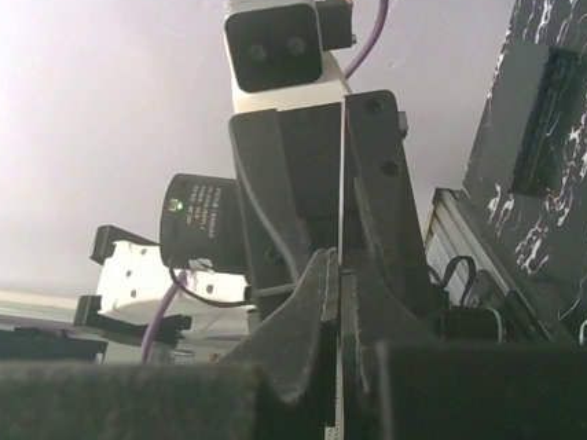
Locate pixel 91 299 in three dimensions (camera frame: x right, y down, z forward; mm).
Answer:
(-168, 65, 524)

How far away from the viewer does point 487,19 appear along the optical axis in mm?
783

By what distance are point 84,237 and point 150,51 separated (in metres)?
0.297

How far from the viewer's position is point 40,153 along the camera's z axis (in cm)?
86.3

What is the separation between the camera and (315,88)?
0.275 meters

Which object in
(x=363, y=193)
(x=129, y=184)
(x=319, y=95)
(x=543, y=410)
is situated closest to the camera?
(x=543, y=410)

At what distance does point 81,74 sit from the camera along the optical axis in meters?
0.816

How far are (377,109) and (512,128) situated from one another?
43.5 centimetres

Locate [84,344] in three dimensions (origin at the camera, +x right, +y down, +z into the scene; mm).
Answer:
(-338, 202, 1024)

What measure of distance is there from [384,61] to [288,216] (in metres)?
0.638

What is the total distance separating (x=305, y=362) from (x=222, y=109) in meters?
0.780

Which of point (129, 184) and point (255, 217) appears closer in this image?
point (255, 217)

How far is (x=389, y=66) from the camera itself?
0.812 m

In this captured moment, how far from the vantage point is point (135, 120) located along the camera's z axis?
841mm

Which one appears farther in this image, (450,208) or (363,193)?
(450,208)

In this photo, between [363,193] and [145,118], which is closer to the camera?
[363,193]

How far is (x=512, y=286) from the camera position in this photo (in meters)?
0.632

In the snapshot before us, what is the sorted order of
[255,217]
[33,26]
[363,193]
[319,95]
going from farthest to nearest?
[33,26] → [319,95] → [255,217] → [363,193]

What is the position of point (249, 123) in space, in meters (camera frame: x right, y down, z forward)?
(-0.018, -0.041, 0.254)

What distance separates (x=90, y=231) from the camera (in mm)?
911

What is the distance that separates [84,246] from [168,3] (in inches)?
14.99

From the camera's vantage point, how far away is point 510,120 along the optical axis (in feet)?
2.099

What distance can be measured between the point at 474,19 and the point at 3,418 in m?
0.845
